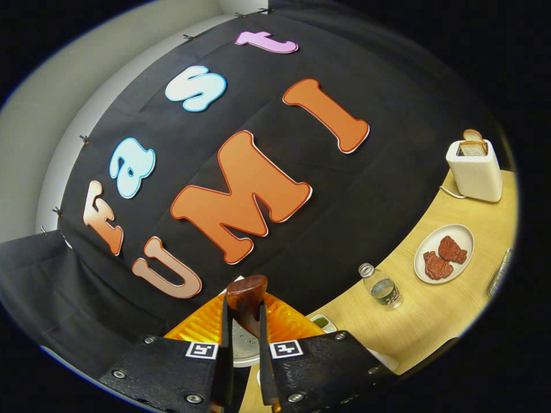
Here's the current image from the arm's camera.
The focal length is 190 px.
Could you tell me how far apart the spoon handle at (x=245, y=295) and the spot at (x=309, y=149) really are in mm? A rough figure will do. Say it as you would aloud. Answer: Four hundred ninety millimetres
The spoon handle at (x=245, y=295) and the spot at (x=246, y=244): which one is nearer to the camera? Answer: The spoon handle at (x=245, y=295)
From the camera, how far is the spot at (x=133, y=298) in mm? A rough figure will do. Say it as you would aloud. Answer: Six hundred millimetres
